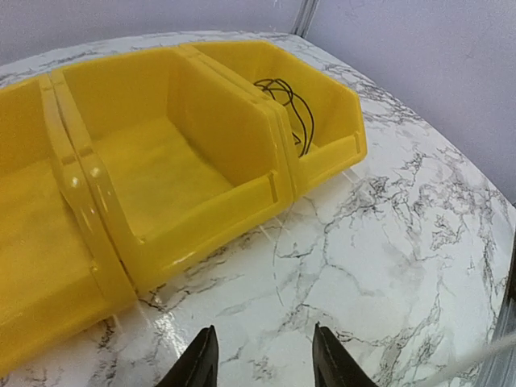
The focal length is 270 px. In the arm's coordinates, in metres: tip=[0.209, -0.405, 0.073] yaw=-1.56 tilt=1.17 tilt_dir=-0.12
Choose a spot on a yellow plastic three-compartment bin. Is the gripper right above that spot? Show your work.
Yellow plastic three-compartment bin: at (337, 148)
Spot straight below the gripper: (235, 360)
Offset right in the picture ≈ 0.073 m
Offset up in the picture ≈ 0.162 m
Picture right, in the arm's axes = (cos(yaw), sin(yaw)) = (cos(-1.56), sin(-1.56)) = (0.011, -1.000)
Picture up, in the arm's axes = (-sin(yaw), cos(yaw)) = (1.000, 0.011)
Move = offset right × picture right + offset up × picture up = 0.073 × (0.011, -1.000) + 0.162 × (1.000, 0.011) = (0.163, -0.071) m
Target = tip + move = (0.209, -0.405) + (0.163, -0.071) = (0.372, -0.476) m
Length of the move = √(0.163² + (-0.071)²) = 0.178 m
Lined up (within 0.02 m)? 0.178 ≥ 0.02, so no
